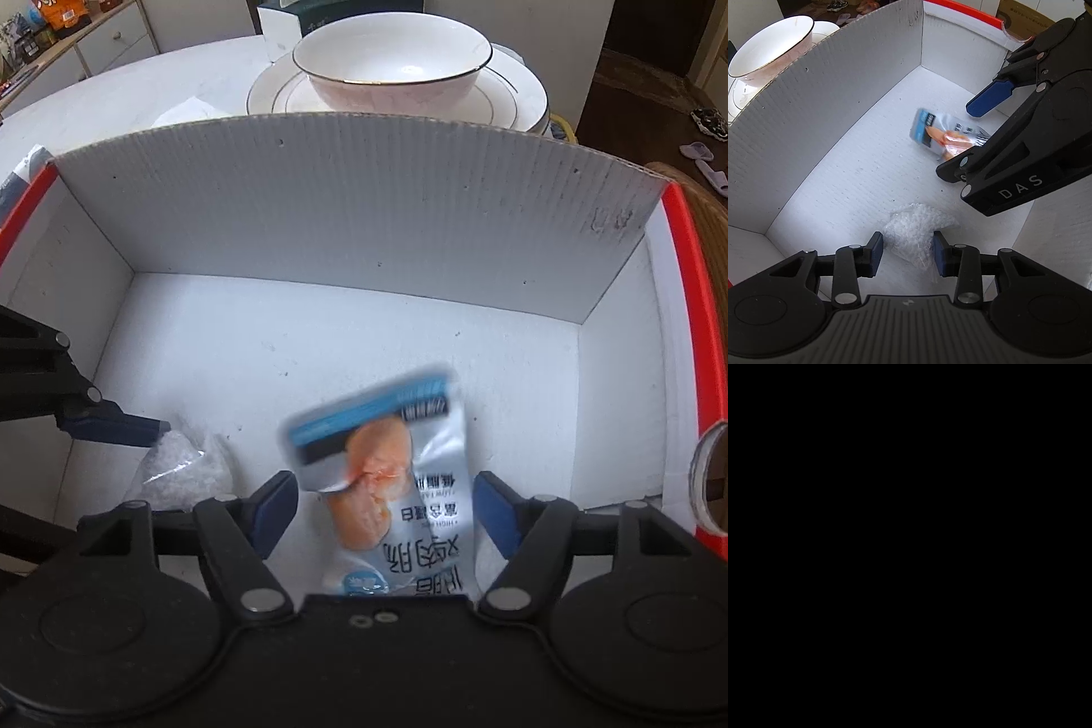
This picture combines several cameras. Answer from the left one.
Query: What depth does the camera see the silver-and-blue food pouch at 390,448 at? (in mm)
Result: 151
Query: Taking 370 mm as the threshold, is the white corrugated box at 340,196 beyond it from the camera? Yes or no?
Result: No.
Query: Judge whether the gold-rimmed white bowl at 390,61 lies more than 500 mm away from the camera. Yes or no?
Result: No.
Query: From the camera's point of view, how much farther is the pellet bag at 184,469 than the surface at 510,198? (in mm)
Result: 24
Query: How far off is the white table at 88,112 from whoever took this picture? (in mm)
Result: 386
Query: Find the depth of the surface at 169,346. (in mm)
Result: 219
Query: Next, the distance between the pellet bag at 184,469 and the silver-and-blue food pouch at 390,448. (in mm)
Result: 90
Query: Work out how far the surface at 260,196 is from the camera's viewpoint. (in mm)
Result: 169
